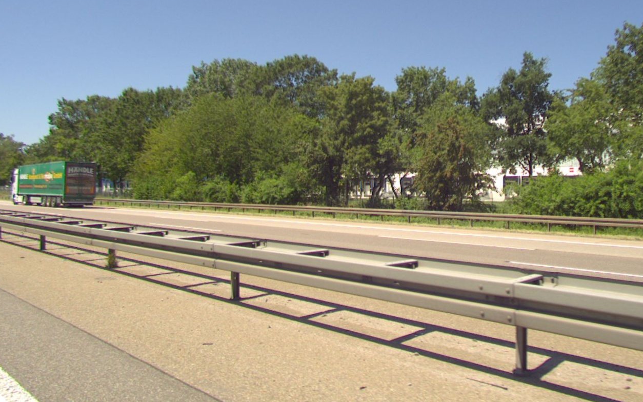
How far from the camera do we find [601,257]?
490 inches

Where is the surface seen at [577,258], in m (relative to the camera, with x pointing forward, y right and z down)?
(12.20, 6.39, 1.41)

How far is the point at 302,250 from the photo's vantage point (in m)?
13.2

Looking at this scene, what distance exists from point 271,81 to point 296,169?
26.0 metres

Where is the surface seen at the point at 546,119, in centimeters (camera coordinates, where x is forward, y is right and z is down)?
(3965, 1835, -646)

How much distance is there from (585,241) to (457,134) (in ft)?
38.3

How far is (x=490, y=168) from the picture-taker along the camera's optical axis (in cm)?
3315

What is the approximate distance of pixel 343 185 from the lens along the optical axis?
124 ft

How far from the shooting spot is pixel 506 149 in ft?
123

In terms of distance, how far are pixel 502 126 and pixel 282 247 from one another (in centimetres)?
3143

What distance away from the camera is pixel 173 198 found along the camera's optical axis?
52841 mm

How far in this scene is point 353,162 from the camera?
1293 inches

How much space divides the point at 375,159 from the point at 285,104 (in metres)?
26.6

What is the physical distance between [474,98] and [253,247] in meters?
36.4

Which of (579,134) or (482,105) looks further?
(482,105)

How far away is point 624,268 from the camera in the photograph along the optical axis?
10295 millimetres

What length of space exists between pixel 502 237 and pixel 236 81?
170 ft

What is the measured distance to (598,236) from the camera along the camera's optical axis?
781 inches

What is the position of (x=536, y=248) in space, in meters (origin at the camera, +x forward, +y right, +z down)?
(14.71, 6.40, 1.41)

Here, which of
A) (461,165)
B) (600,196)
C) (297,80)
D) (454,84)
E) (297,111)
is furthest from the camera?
(297,80)

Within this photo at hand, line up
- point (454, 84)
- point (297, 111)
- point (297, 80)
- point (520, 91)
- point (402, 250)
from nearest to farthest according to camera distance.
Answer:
point (402, 250)
point (520, 91)
point (454, 84)
point (297, 111)
point (297, 80)

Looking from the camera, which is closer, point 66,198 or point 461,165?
point 461,165

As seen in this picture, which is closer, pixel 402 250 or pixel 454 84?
pixel 402 250
